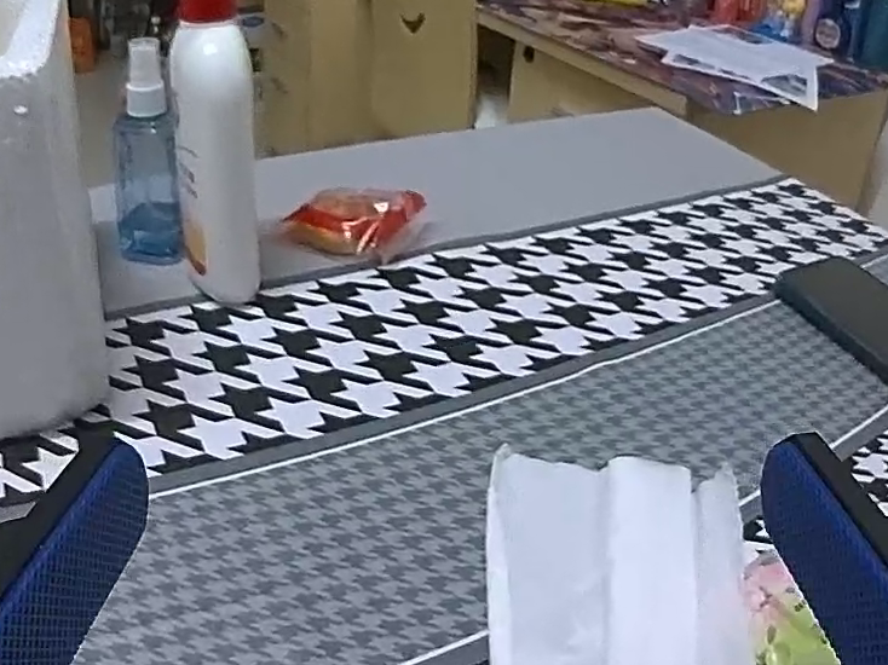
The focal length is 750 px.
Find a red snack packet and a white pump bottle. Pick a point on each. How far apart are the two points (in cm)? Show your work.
Red snack packet: at (357, 219), depth ≈ 43.1 cm
White pump bottle: at (218, 132), depth ≈ 33.7 cm
Difference across the image ≈ 6.8 cm
Depth difference = 43.1 - 33.7 = 9.4 cm
Total distance = sqrt(difference across the image^2 + depth difference^2) = sqrt(6.8^2 + 9.4^2) = 11.6 cm
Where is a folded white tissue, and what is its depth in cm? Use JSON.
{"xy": [611, 597], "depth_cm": 22.8}
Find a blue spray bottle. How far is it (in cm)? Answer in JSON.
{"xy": [148, 156], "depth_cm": 38.6}
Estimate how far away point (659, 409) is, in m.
0.334
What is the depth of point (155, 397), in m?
0.313
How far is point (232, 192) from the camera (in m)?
0.355
